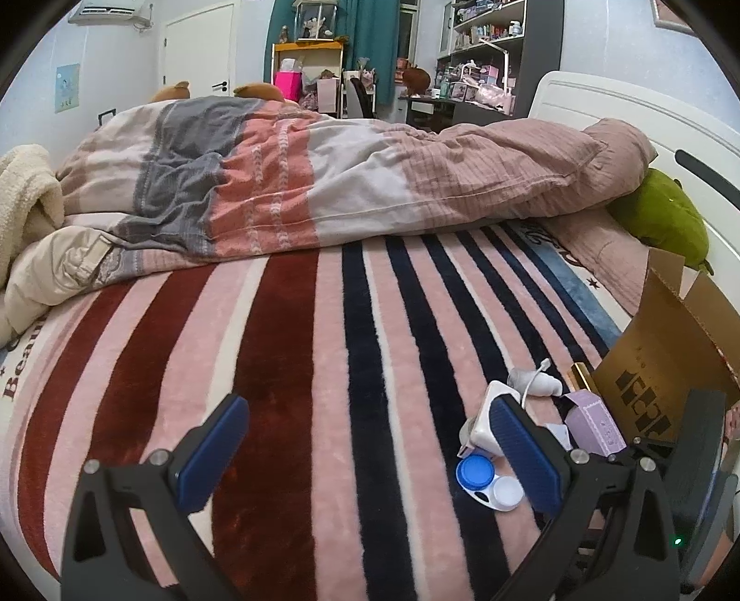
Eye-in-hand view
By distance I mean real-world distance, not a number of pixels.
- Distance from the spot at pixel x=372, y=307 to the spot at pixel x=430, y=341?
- ~7.9 centimeters
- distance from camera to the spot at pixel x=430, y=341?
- ~29.6 centimeters
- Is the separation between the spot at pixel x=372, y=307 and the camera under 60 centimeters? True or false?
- true
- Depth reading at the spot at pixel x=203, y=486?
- ~6.1 centimeters
